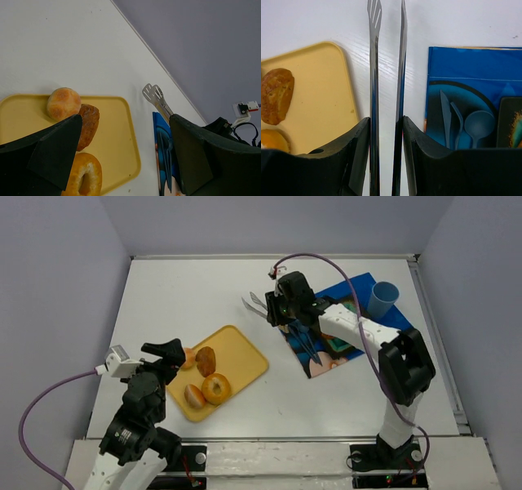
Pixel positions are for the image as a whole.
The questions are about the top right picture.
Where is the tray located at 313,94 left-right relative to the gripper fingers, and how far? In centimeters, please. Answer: Estimate: 13.4 cm left.
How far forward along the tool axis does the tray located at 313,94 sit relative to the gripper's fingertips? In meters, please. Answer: Roughly 0.109 m ahead of the tips.
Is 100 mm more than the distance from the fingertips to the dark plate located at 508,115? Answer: No
